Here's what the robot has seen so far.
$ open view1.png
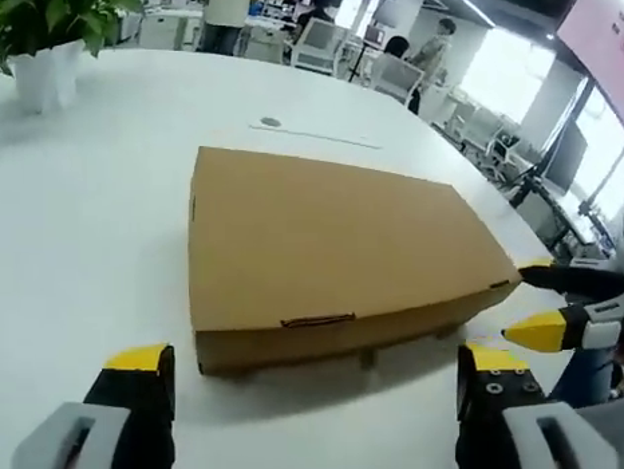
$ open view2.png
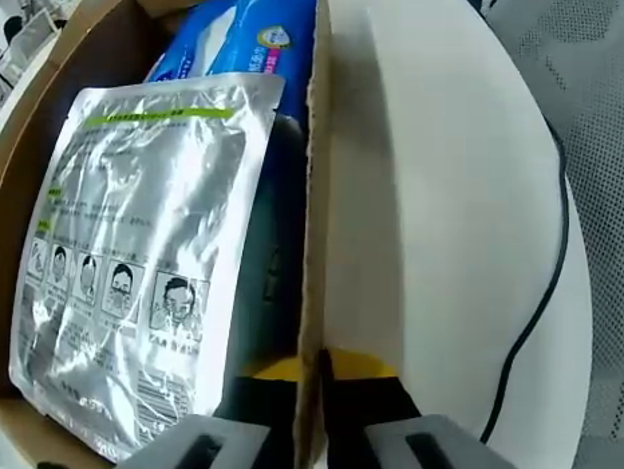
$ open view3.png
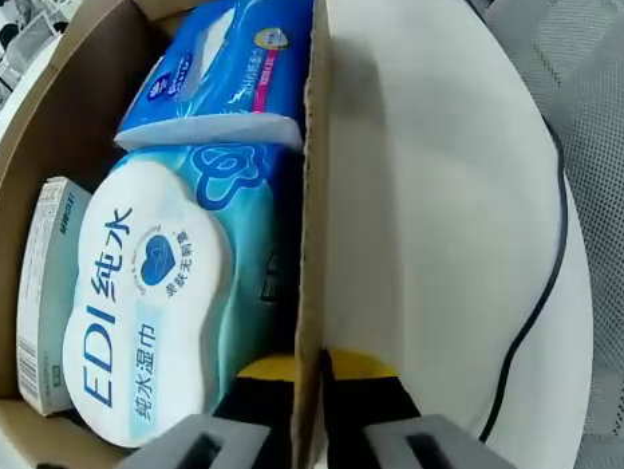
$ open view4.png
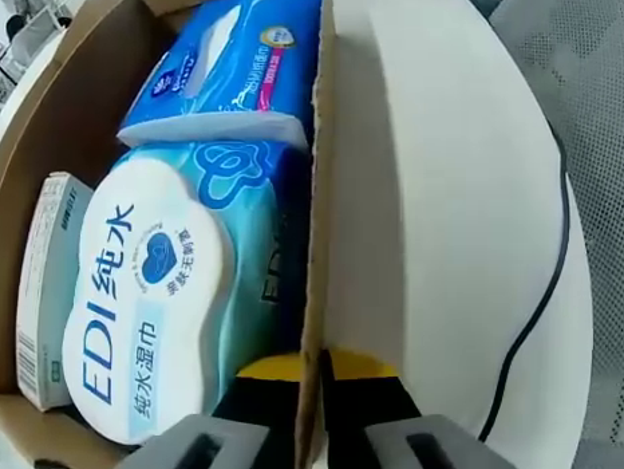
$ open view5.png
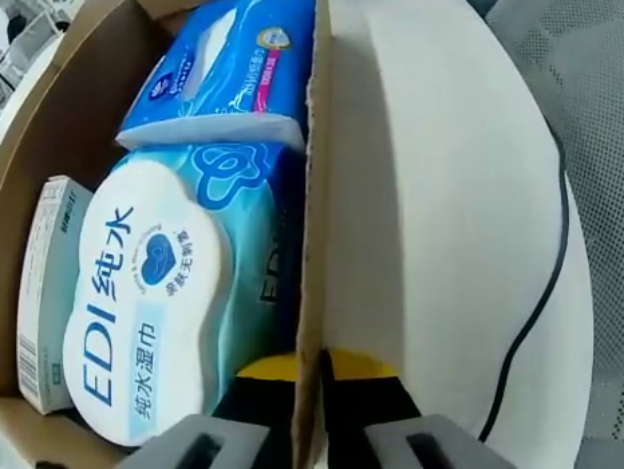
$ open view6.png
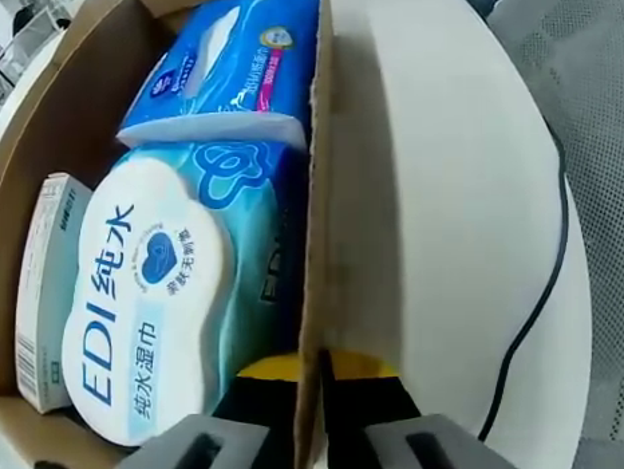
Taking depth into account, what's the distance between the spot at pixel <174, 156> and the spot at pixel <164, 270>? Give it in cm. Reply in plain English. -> About 5.0cm, straight-line.
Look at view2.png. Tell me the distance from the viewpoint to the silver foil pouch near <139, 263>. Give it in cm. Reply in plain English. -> It's roughly 8.1cm from the lens.
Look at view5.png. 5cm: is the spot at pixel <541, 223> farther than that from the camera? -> Yes.
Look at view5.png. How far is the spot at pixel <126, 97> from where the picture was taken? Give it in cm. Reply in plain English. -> 15.3cm or so.
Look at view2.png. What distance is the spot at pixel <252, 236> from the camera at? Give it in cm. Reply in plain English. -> I'd say 8.6cm.
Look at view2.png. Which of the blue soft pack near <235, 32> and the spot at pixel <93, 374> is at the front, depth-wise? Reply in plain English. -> The spot at pixel <93, 374> is closest.
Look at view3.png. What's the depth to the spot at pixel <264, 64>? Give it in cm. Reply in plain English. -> Close to 10.4cm.
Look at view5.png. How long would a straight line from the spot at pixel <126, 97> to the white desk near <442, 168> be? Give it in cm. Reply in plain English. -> I get 21.4cm.
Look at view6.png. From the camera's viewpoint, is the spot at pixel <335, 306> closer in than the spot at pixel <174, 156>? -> No.
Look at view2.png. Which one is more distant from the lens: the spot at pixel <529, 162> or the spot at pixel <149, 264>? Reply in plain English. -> It's the spot at pixel <529, 162>.
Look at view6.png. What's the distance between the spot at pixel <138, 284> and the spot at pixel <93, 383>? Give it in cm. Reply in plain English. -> approx 4.7cm
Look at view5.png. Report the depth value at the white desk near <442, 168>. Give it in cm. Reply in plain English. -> Around 13.9cm.
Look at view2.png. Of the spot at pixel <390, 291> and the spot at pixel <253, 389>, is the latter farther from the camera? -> No.
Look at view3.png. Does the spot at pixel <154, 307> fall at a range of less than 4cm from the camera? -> No.
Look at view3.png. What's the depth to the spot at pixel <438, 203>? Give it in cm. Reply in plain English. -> About 13.4cm from the camera.
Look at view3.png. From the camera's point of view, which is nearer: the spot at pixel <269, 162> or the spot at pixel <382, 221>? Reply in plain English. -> Pretty sure it's the spot at pixel <269, 162>.
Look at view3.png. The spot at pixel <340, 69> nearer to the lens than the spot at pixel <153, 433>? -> No.
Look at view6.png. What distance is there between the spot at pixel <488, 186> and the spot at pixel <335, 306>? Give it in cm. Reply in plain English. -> The distance is about 10.5cm.
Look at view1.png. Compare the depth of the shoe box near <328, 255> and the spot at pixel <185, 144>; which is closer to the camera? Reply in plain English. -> The shoe box near <328, 255> is closest.
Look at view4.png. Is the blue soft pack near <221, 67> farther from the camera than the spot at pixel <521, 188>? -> No.
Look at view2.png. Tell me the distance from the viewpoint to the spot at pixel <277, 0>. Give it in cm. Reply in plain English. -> Around 13.0cm.
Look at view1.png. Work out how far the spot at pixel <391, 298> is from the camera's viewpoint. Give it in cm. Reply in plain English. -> 15.9cm from the camera.
